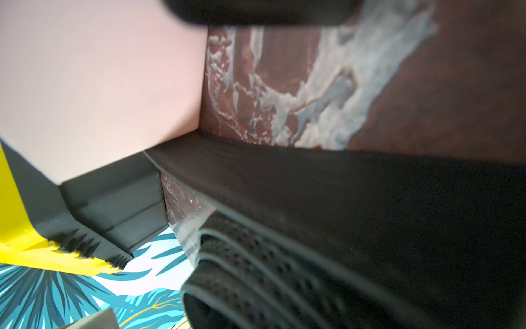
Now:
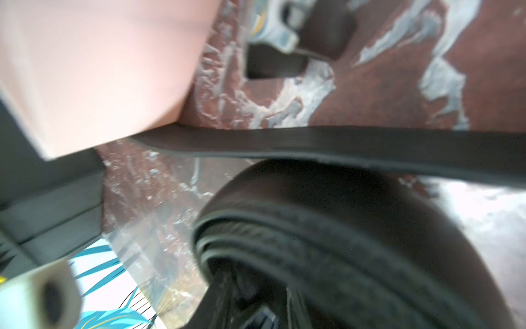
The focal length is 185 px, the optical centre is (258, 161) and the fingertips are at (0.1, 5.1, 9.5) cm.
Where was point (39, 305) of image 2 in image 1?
out of view
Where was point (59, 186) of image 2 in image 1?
[121, 186]
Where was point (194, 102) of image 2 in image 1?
[209, 98]
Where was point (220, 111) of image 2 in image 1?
[235, 107]
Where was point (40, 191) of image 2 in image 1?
[107, 191]
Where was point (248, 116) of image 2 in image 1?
[269, 111]
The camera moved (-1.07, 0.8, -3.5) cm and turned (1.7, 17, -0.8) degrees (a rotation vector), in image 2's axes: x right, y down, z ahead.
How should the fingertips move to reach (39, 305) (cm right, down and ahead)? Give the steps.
In image 1: out of view, so can't triangulate
Estimated depth: about 8.1 cm
Right of the camera: about -9.7 cm
Down from the camera: about 5.9 cm
Offset = (right, down, depth) - fingertips = (-9.7, 5.9, 8.1) - (0.1, 5.1, 9.5) = (-9.8, 0.8, -1.4) cm
Between the fingers? no
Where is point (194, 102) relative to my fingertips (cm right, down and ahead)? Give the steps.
In image 1: (209, 98)
Lens distortion: small
Without the rotation = (209, 98) rotated by (-1.7, -17, 0.8) degrees = (145, 95)
Disparity in x = 145 - 194 = -49 px
Pixels from centre = 145 - 258 = -113 px
Depth = (focal length * move right - pixels from centre * move ahead) / disparity = (185 * (-1.07) - (-113) * (-3.5)) / (-49) = (-197.95 - 395.5) / (-49) = -593.45 / (-49) = 12.1 cm
Right of the camera: about -4.2 cm
Down from the camera: about -3.6 cm
Offset = (right, down, depth) - fingertips = (-4.2, -3.6, 12.1) - (0.1, 5.1, 9.5) = (-4.3, -8.7, 2.6) cm
Between the fingers? no
